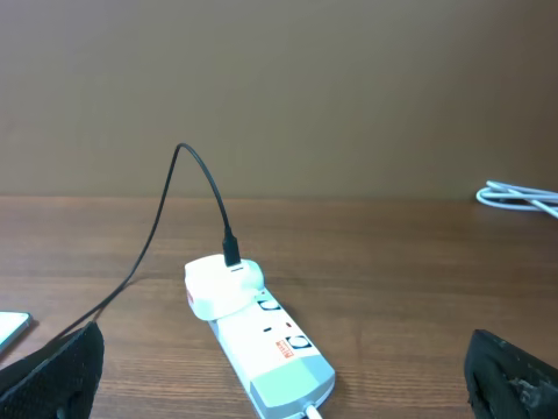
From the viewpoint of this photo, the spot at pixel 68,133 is 613 millimeters away.
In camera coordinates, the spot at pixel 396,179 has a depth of 627 millimeters.
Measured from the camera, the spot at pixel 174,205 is 621 millimeters away.
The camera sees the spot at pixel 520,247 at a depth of 489 millimeters.
